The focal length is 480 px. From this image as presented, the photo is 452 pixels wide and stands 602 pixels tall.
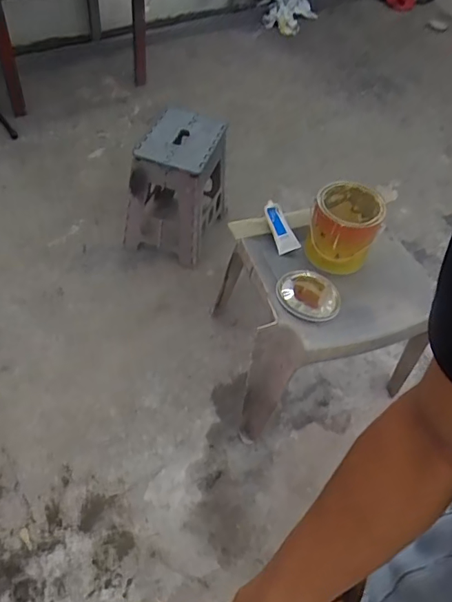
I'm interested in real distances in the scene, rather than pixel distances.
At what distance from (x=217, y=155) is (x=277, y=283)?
22.44 inches

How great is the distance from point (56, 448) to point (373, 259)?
95.3 centimetres

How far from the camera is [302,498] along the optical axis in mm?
1240

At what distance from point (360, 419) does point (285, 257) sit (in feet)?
1.744

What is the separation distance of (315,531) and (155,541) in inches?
35.01

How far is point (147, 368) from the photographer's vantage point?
146.7 cm

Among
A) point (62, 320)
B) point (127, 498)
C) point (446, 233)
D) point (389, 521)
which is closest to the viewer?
point (389, 521)

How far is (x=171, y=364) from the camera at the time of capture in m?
1.492

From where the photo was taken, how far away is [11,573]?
43.72 inches

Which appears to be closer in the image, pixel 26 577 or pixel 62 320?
pixel 26 577

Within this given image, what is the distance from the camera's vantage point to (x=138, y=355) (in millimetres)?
1467

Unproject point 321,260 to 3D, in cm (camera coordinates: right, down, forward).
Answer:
(24.1, -10.3, 122.2)

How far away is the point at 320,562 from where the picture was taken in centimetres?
41.0

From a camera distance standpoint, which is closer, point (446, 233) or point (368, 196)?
point (368, 196)

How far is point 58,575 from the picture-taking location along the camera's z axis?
1.116m

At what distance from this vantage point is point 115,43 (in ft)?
8.464

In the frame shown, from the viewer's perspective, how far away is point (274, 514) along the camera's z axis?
1248 mm

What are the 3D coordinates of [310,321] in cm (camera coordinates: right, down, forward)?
(18.8, 4.5, 107.8)

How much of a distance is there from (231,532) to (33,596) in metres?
0.472

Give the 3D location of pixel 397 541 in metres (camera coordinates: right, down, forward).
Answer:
(0.147, 0.206, 0.415)

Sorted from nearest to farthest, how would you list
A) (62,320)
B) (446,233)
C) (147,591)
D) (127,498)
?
(147,591) < (127,498) < (62,320) < (446,233)

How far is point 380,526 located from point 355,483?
3.9cm

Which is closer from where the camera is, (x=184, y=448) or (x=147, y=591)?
(x=147, y=591)
